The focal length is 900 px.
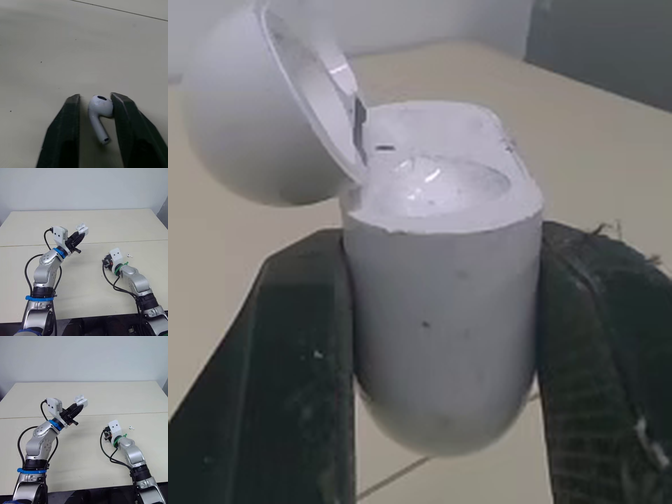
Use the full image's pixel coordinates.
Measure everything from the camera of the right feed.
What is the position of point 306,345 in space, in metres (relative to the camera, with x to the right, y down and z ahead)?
(-0.009, 0.008, 0.075)

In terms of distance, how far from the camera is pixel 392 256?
81mm

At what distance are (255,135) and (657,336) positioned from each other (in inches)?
1.58

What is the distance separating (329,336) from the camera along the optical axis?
0.253ft

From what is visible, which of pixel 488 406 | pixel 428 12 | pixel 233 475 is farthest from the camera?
pixel 428 12

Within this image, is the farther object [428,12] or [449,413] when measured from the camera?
[428,12]

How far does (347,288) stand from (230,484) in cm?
2.8

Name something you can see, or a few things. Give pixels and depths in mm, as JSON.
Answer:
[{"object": "white earbud case", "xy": [433, 288], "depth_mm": 81}]

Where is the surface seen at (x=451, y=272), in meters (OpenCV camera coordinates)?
(0.003, 0.002, 0.080)

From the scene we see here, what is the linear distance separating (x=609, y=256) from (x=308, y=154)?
3.0 cm

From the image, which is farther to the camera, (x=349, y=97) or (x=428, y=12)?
(x=428, y=12)

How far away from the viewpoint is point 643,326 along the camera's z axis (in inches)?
2.98

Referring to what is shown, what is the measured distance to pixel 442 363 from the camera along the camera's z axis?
0.09m

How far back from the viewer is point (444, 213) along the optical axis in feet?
0.27

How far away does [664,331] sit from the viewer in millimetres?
75

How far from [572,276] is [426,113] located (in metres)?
0.03

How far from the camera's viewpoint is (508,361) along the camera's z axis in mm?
86

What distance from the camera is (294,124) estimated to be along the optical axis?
0.09 meters
